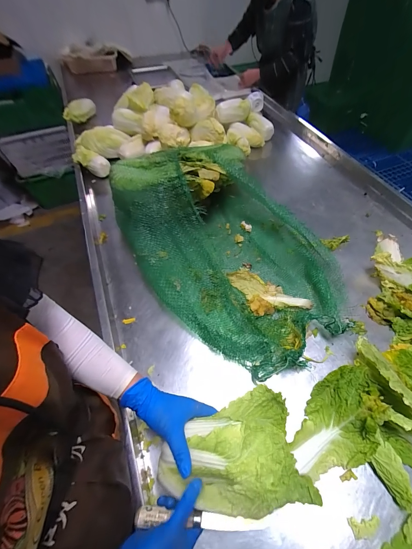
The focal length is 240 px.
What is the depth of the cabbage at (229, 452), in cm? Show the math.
Opposite edges: (157, 479), (286, 429)
Actual span ≈ 23.3 cm
Span in pixels = sqrt((286 - 157)^2 + (479 - 429)^2) = 138 px
Depth = focal length * actual span / span in pixels = 240 * 23.3 / 138 = 40.5 cm
